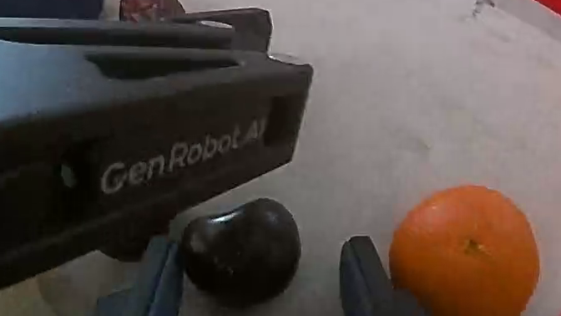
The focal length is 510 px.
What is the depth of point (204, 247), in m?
0.116
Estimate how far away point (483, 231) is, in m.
0.101
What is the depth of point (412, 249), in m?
0.106
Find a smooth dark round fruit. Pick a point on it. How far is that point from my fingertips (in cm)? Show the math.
Where the fingertips would meet: at (259, 260), depth ≈ 12.9 cm
Smooth dark round fruit: at (242, 257), depth ≈ 11.4 cm
Ahead = object depth − fingertip depth = 11.4 − 12.9 = -1.5 cm
Right of the fingertips ≈ -0.4 cm
Down from the fingertips ≈ -0.5 cm
Straight-line distance = √(ahead² + right² + down²) = √((-1.5)² + (-0.4)² + (-0.5)²) = 1.6 cm
